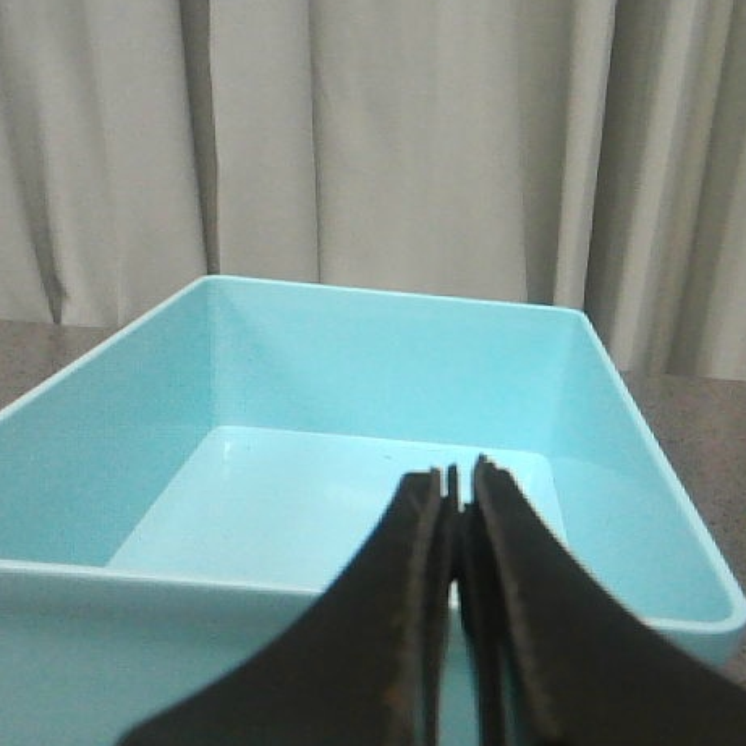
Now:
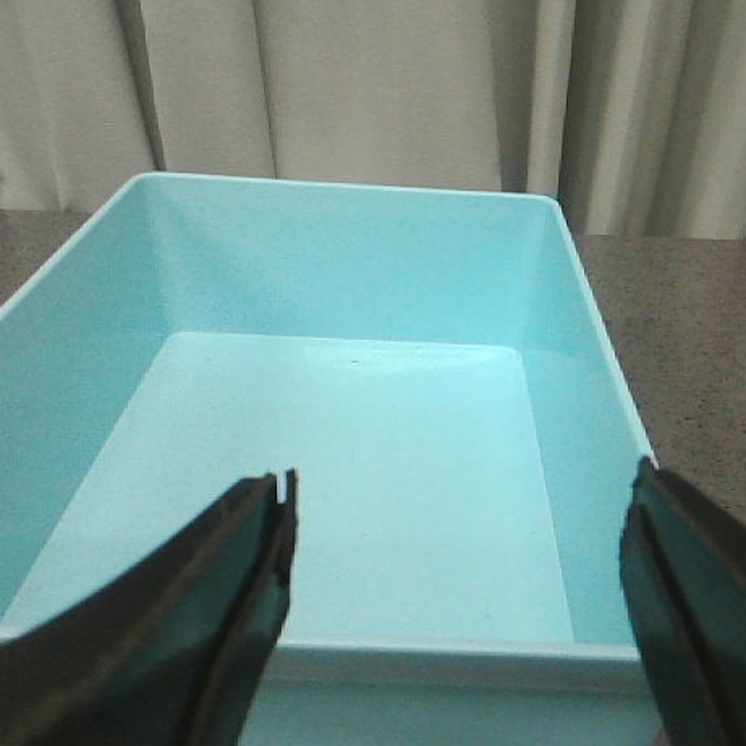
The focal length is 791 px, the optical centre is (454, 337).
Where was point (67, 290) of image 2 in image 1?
[136, 356]
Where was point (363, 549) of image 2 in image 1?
hidden
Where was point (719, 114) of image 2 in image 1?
[731, 262]
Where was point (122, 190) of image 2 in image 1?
[190, 285]
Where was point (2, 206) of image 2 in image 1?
[64, 321]
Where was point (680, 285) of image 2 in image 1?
[701, 414]
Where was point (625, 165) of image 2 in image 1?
[645, 305]
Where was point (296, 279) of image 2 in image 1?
[338, 378]
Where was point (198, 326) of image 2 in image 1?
[240, 421]
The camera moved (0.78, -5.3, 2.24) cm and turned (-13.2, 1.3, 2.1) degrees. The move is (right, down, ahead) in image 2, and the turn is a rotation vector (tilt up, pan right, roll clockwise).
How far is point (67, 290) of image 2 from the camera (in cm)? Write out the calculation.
Match in image 1: (136, 356)
Lens distortion: small
Corrected for the turn = (136, 356) rotated by (13.2, -1.3, -2.1) degrees = (106, 183)
Shift in y = 183 − 290 = -107 px
Pixels from centre = 183 − 337 = -154 px
Depth = (focal length × move down − pixels from centre × move ahead) ÷ shift = (791 × (-5.3) − (-154) × 2.24) ÷ (-107) = (-4192.3 − (-344.96)) ÷ (-107) = -3847.34 ÷ (-107) = 36.0 cm
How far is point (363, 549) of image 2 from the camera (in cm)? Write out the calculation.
Match in image 1: hidden, so can't triangulate
Depth ≈ 35.1 cm
